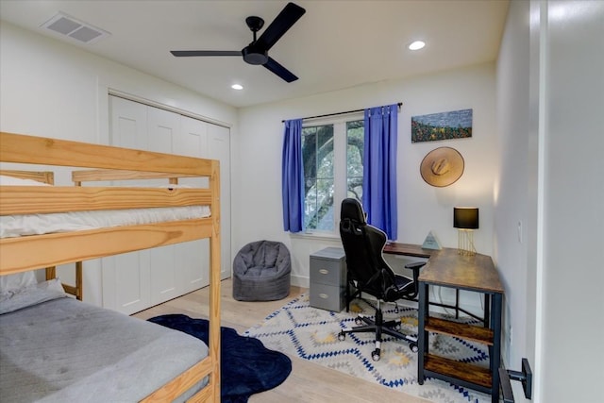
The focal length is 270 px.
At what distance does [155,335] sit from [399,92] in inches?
130

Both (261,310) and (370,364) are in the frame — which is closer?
(370,364)

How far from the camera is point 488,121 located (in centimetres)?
280

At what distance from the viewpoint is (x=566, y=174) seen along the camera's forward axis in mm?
482

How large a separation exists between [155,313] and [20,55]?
266 centimetres

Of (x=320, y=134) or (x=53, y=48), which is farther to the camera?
(x=320, y=134)

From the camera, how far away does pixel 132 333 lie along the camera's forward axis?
1.42 m

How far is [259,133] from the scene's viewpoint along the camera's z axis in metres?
4.25

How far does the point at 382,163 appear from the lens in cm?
324

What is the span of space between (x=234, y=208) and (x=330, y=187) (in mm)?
1612

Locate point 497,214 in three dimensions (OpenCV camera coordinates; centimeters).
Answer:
(174, 12, 244)

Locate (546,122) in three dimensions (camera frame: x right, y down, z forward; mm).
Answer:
(515, -167, 575)

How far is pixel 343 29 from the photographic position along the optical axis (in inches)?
88.2

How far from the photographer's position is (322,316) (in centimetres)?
296

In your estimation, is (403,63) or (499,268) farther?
(403,63)

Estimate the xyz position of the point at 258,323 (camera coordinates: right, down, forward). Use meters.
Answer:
(-0.45, 1.26, 2.83)

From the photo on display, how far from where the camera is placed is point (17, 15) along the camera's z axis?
6.72 feet

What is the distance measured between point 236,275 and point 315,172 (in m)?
1.74

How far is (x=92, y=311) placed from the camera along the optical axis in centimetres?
170

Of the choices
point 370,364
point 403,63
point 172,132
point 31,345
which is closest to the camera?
point 31,345

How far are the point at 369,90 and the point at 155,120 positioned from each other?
2620 millimetres

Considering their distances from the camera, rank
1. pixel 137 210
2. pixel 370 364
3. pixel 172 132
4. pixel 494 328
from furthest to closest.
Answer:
pixel 172 132
pixel 370 364
pixel 494 328
pixel 137 210

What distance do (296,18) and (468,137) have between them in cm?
220
